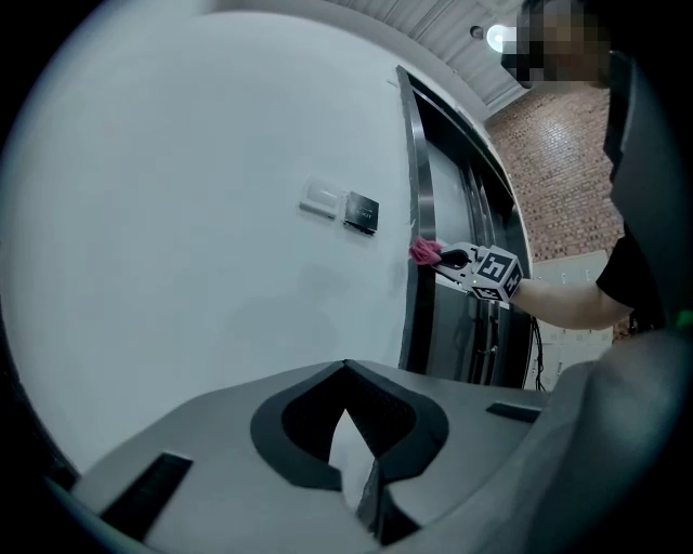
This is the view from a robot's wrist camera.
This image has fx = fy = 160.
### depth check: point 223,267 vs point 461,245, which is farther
Point 461,245

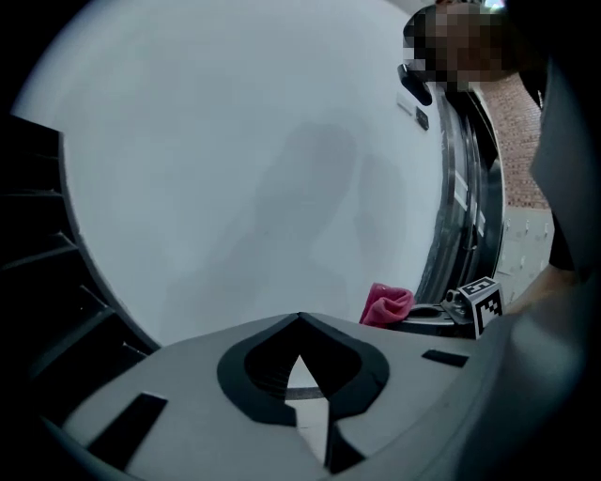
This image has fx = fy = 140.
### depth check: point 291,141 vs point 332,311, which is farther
Point 332,311

